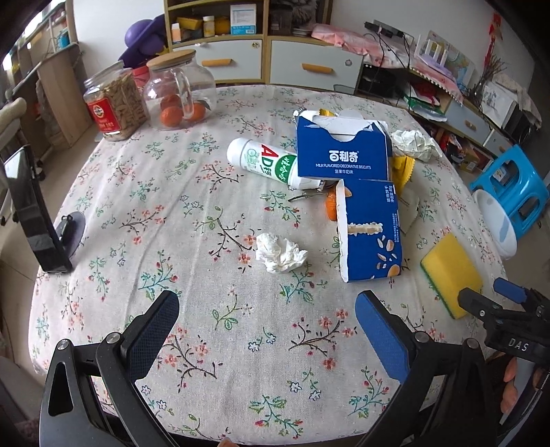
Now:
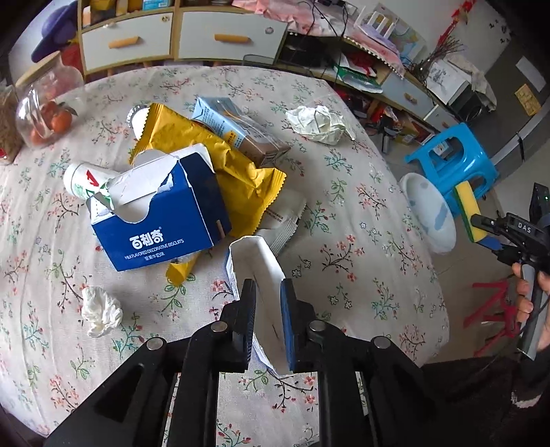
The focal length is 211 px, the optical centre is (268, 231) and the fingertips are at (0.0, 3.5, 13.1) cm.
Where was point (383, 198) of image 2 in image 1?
[464, 204]
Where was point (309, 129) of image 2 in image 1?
[411, 147]
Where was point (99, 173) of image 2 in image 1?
[275, 148]
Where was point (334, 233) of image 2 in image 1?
[437, 223]
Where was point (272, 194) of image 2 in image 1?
[406, 174]
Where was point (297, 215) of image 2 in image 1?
[416, 204]
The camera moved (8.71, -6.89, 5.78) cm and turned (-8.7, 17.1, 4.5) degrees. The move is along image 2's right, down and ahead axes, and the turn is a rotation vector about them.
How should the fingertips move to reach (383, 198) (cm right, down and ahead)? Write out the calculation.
Match in image 1: (464, 204)
Lens distortion: too large to triangulate
Estimated depth ≈ 27.6 cm
Right of the camera ≈ 16.9 cm
Down from the camera ≈ -4.8 cm
From the fingertips = (right, down, depth) - fingertips = (16.9, -4.8, 27.6) - (0.0, 3.5, 13.1) = (16.9, -8.3, 14.5) cm
Is that point where the fingertips would close? no
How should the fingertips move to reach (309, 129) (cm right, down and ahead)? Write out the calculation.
Match in image 1: (411, 147)
Lens distortion: too large to triangulate
Estimated depth ≈ 25.9 cm
Right of the camera ≈ 5.6 cm
Down from the camera ≈ -13.9 cm
From the fingertips = (right, down, depth) - fingertips = (5.6, -13.9, 25.9) - (0.0, 3.5, 13.1) = (5.6, -17.4, 12.8) cm
Is that point where the fingertips would close? no
